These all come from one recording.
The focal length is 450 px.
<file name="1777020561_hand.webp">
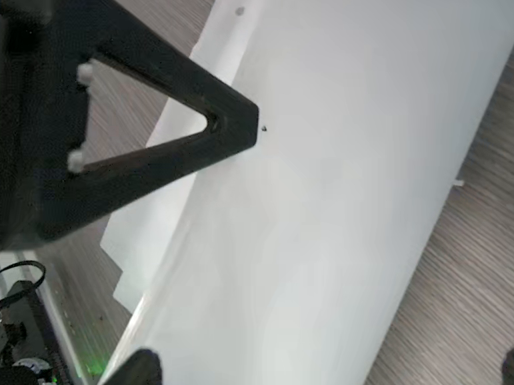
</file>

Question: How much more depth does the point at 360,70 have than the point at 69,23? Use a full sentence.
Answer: From the camera, the point at 360,70 is more distant than the point at 69,23 by 2.4 inches.

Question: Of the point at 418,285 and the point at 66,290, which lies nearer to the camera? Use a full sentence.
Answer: Of the point at 66,290 and the point at 418,285, the one nearer the lens is the point at 418,285.

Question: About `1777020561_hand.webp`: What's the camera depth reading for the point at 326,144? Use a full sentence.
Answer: The range from the camera to the point at 326,144 is 7.2 inches.

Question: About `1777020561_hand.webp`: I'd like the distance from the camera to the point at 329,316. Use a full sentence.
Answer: The camera is separated from the point at 329,316 by 7.9 inches.

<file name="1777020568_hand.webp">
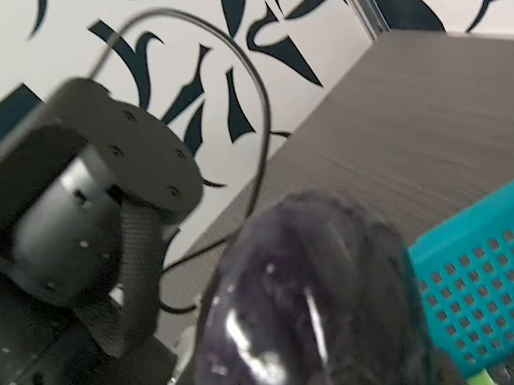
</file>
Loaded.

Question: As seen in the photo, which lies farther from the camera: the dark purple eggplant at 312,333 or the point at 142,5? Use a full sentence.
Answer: Depth comparison of the dark purple eggplant at 312,333 and the point at 142,5: the farther is the point at 142,5.

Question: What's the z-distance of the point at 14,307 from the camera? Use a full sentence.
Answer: Looking through the camera, the point at 14,307 is about 8.2 inches away.

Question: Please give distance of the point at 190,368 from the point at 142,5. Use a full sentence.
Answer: The point at 190,368 and the point at 142,5 are 24.4 inches apart.

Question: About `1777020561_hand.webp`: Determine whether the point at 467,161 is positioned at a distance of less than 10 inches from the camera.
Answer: yes

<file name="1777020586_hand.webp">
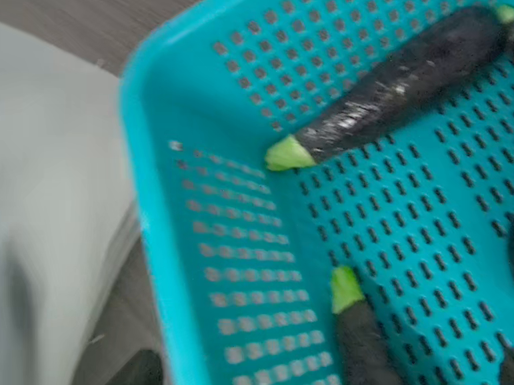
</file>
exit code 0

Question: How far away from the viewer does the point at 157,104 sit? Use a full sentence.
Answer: From where the picture was taken, the point at 157,104 is about 9.0 inches away.

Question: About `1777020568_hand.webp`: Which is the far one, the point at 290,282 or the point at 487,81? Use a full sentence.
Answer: Out of the point at 290,282 and the point at 487,81, the one further from the camera is the point at 487,81.

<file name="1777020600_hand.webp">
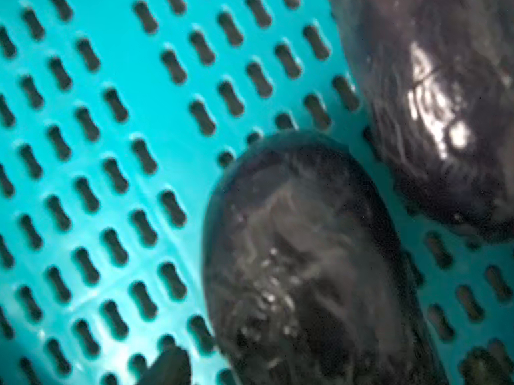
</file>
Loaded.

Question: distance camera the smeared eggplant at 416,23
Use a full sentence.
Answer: The depth at the smeared eggplant at 416,23 is 2.9 inches.

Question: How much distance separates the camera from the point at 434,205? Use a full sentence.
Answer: The camera is separated from the point at 434,205 by 3.3 inches.

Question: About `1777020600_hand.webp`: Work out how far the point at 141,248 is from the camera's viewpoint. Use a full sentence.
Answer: The z-distance from the camera to the point at 141,248 is 5.2 inches.

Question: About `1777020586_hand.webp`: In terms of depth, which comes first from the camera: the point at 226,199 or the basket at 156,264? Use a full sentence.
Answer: The nearer to the camera, of the point at 226,199 and the basket at 156,264, is the basket at 156,264.

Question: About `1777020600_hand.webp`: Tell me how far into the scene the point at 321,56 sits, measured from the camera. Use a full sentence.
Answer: The camera's distance to the point at 321,56 comes out to 4.6 inches.

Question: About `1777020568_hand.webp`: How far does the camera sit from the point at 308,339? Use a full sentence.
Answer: Relative to the camera, the point at 308,339 sits at a depth of 2.6 inches.

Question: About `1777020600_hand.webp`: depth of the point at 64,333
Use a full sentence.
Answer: The estimated depth of the point at 64,333 from the camera is 5.4 inches.

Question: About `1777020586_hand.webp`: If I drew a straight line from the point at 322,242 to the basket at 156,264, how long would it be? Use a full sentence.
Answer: As the crow flies, the point at 322,242 to the basket at 156,264 is 4.4 inches.

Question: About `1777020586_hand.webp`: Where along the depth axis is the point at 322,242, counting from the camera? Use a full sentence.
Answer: Relative to the camera, the point at 322,242 sits at a depth of 10.8 inches.

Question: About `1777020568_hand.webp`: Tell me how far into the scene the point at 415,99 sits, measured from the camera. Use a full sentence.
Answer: Relative to the camera, the point at 415,99 sits at a depth of 22.2 inches.

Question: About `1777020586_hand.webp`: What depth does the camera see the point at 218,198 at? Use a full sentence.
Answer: Measured from the camera, the point at 218,198 is 9.2 inches away.

